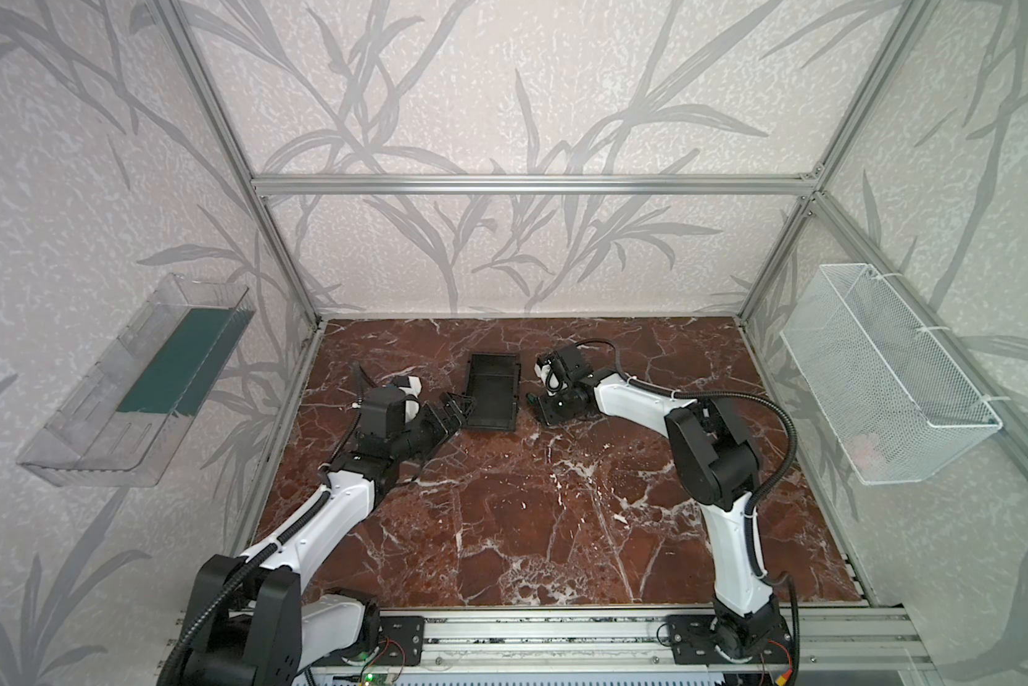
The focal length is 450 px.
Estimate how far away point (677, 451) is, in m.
0.589
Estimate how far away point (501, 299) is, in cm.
123.8
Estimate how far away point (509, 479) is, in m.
0.940
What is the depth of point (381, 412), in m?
0.649
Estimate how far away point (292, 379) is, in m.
1.163
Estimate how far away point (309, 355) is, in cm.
119.2
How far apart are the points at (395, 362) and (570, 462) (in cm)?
50.0
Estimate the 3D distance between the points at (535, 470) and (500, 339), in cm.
37.9
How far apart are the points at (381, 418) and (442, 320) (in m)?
0.623
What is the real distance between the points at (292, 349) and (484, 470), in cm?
62.3
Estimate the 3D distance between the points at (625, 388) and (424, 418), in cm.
33.8
